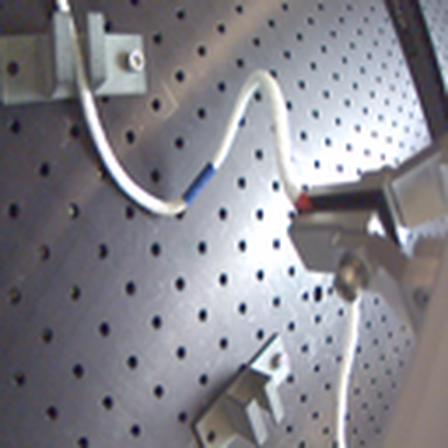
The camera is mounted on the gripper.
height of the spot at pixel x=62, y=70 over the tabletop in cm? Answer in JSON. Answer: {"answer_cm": 2.6}
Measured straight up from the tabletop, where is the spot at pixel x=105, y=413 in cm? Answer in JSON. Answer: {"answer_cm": 0.0}
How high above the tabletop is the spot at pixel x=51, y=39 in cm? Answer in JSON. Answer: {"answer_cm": 2.1}
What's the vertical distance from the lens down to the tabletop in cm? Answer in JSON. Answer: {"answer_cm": 20.9}
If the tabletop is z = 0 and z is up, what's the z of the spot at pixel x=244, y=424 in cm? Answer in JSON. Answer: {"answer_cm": 1.9}
